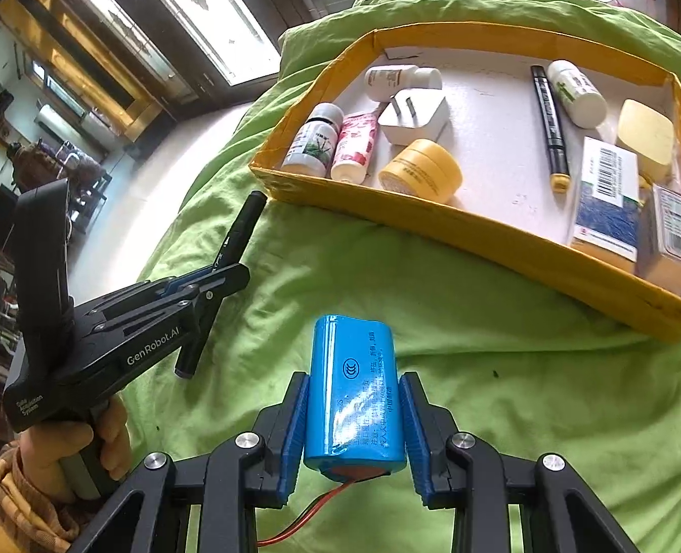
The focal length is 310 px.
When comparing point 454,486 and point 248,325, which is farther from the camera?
point 248,325

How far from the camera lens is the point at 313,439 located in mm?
92

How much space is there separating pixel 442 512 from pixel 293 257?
18.5 centimetres

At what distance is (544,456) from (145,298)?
0.795ft

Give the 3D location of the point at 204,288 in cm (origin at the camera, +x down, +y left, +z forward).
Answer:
(0.7, 8.9, 19.0)

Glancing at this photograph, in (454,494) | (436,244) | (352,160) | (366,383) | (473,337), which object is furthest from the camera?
(352,160)

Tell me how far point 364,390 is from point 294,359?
9.5cm

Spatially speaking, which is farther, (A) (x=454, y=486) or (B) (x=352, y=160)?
(B) (x=352, y=160)

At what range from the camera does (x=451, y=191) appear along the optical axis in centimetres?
17.2

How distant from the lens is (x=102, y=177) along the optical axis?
2.464m

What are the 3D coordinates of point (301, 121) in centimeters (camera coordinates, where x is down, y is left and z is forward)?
(-14.3, 3.6, 25.9)

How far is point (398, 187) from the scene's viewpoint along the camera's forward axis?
0.537 feet

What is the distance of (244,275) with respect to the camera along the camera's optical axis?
21.7 centimetres

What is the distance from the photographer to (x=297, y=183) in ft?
0.666

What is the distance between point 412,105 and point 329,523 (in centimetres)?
27.2

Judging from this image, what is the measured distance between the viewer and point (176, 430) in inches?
7.41

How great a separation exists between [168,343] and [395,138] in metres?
0.202

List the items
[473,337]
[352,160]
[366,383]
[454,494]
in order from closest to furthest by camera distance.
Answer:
[454,494], [366,383], [473,337], [352,160]

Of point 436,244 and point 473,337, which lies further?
point 436,244

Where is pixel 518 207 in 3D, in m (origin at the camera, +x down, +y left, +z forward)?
(-0.043, -0.105, 0.161)

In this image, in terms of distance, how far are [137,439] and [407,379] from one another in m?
0.232

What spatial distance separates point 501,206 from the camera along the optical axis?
166 mm

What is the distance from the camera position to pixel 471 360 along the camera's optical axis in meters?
0.146
